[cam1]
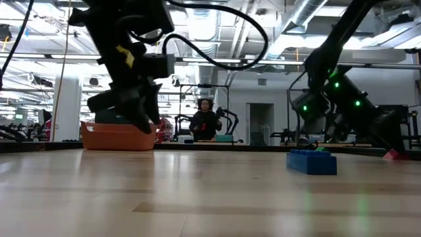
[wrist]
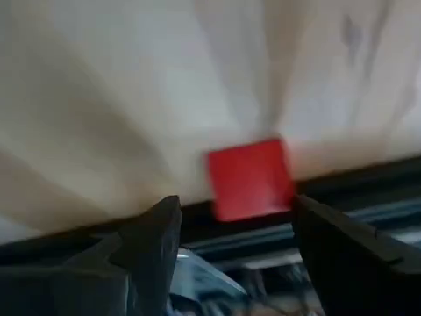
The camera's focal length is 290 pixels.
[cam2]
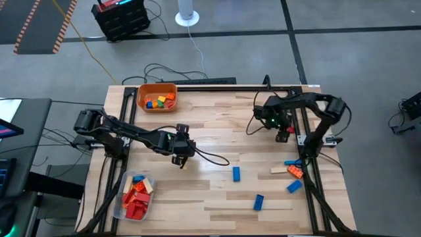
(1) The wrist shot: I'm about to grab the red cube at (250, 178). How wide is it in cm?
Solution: About 3.1 centimetres.
